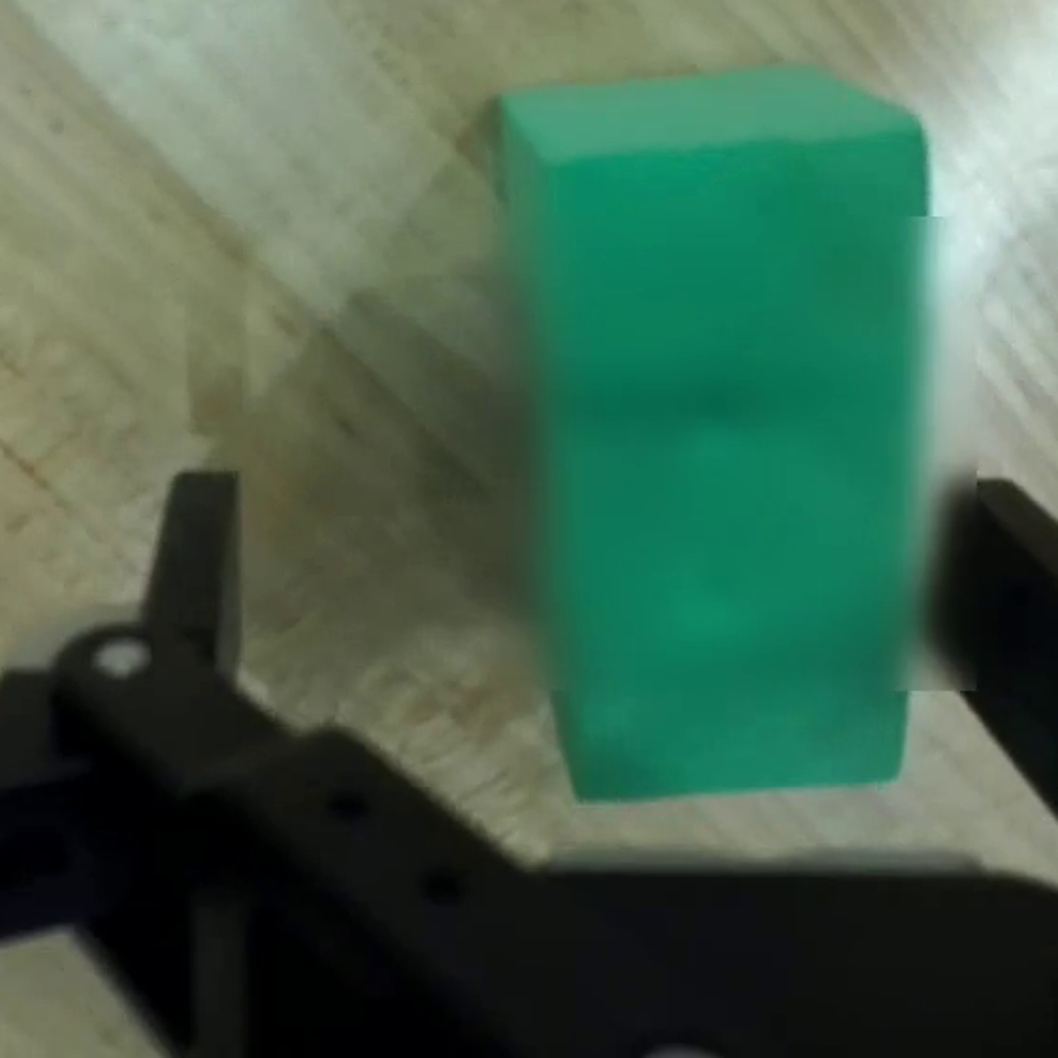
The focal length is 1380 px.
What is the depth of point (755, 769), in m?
0.157
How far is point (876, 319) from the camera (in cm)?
13.9
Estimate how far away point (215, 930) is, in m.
0.096
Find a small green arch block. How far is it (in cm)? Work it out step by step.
Position in the image: (733, 458)
Edge pixels: (534, 445), (925, 419)
Apparent size = √((925 - 534)² + (445 - 419)²) = 392 px
Actual size ≈ 4.0 cm
Distance from the camera = focal length · actual size / apparent size = 1380 · 4.0 / 392 = 14.1 cm
